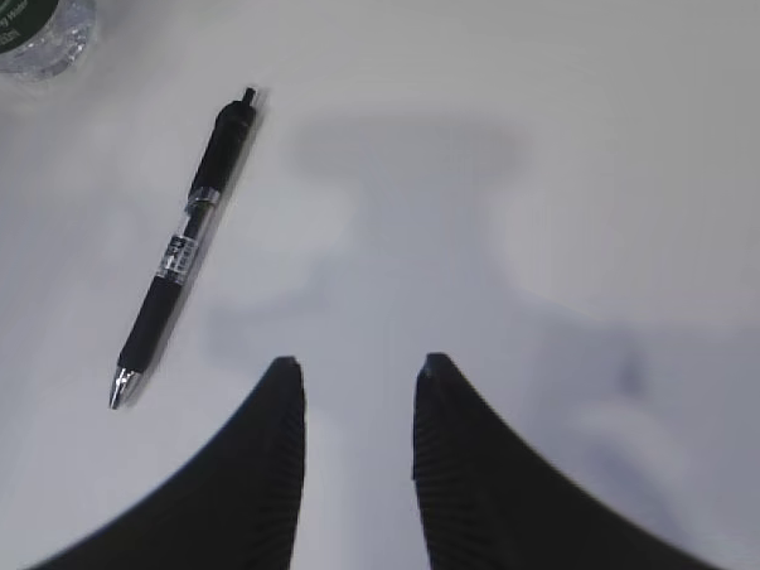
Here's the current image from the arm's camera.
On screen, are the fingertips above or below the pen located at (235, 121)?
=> The fingertips appear below the pen located at (235, 121) in the picture.
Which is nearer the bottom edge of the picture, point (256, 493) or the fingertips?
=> Point (256, 493) is closer to the bottom edge than the fingertips.
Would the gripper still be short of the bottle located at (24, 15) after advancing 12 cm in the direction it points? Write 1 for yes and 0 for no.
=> 1
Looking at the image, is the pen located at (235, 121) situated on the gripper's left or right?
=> For the pen located at (235, 121), it's left.
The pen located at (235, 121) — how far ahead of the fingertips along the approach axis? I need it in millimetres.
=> Roughly 174 mm.
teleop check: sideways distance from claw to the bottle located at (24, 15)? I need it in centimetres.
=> Estimate: 14.5 cm left.
